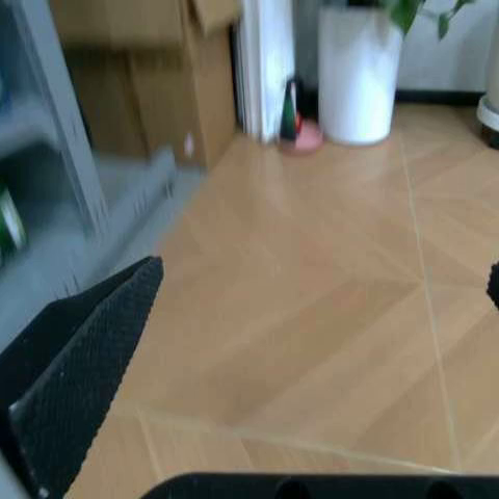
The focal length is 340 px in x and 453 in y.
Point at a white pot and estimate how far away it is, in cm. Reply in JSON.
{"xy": [360, 42], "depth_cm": 134.3}
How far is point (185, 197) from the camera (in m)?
1.252
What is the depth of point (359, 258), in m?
0.987
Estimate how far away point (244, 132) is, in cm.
163.5
